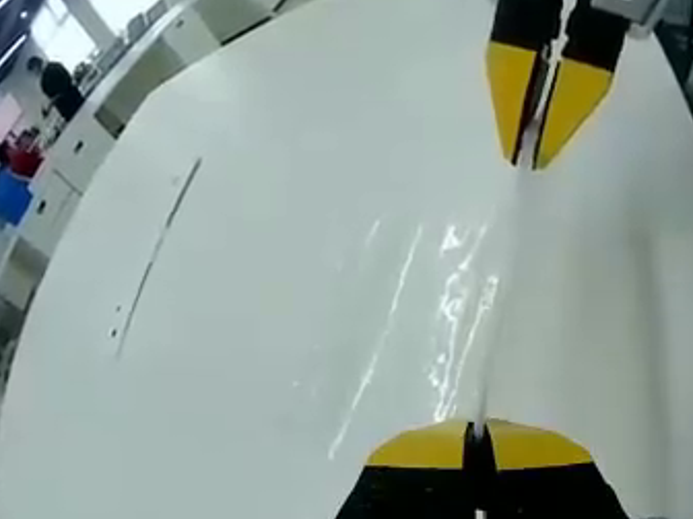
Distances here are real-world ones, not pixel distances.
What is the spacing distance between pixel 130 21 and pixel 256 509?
17.060 feet

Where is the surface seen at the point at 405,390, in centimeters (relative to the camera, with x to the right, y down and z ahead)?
(3.3, 8.0, 25.6)

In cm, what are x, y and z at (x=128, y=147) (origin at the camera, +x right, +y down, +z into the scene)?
(-56.2, -25.4, 97.1)

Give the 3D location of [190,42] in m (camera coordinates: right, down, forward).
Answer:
(-1.266, -1.535, 2.837)

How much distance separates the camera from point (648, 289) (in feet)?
0.641

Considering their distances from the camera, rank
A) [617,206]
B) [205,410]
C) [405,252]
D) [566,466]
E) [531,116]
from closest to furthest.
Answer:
[566,466], [531,116], [617,206], [405,252], [205,410]

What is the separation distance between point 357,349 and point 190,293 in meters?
0.236

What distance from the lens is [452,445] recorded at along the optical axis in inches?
3.62

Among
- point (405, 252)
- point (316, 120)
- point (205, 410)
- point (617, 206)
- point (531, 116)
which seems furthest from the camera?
point (316, 120)

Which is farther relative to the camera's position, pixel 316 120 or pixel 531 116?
pixel 316 120

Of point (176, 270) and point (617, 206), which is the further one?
point (176, 270)

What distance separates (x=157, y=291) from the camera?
1.622ft

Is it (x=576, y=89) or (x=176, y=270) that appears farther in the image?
(x=176, y=270)

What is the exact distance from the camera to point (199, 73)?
0.965 meters

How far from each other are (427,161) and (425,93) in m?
0.097

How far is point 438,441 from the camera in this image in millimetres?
95

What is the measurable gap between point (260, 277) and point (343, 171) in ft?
0.402

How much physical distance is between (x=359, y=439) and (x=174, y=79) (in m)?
1.172

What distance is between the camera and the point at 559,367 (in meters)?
0.208

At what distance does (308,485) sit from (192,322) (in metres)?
0.218

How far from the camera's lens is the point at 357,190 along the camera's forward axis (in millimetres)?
375

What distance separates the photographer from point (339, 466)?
25.5cm

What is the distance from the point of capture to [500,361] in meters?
0.230
